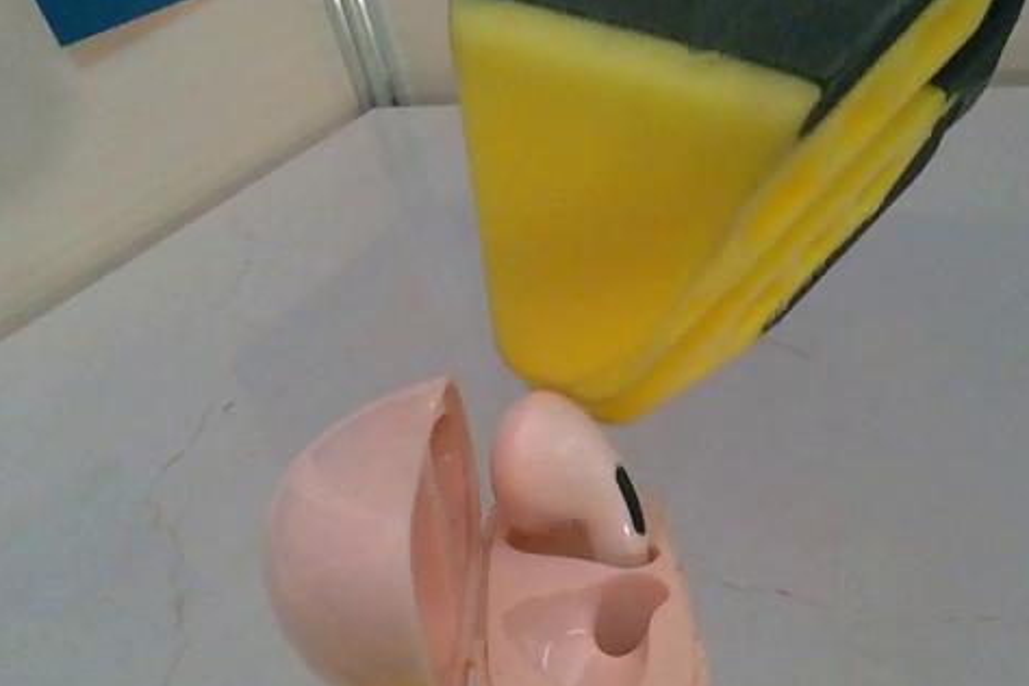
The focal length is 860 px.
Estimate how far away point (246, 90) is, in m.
0.698
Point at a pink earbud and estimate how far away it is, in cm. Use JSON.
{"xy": [556, 472], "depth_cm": 8.1}
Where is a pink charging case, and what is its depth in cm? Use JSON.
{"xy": [402, 595], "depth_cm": 6.9}
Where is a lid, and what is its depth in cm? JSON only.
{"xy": [374, 537], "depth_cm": 7.0}
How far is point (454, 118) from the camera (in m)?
0.707
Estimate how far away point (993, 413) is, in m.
0.308
